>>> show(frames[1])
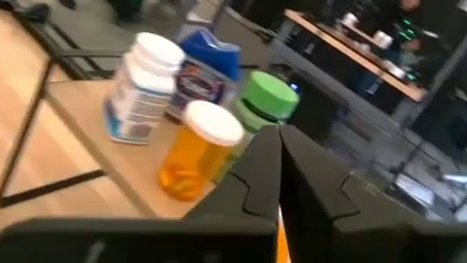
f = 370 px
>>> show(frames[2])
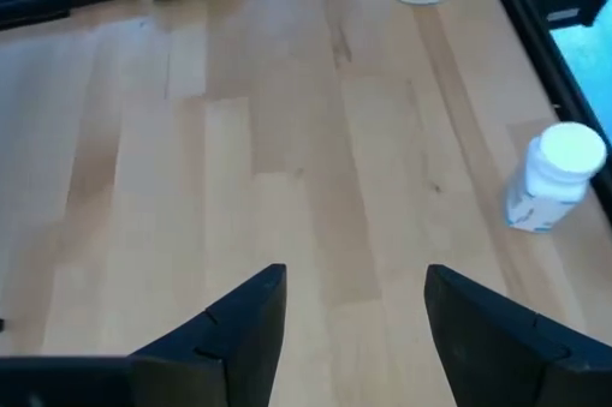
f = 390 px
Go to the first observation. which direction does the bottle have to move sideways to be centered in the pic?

Right.

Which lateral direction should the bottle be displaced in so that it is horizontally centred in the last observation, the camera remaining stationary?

Left.

